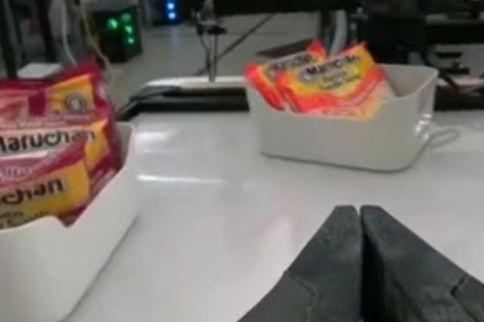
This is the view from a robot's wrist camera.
Query: Would taping a card over the right half of the image leave the orange-and-red Maruchan chicken packet at pixel (335, 88) mostly uncovered?
A. yes
B. no
Result: B
Query: If the image were cropped to keep only x >= width / 2, would the orange-and-red Maruchan chicken packet at pixel (335, 88) be cut out?
A. no
B. yes
Result: A
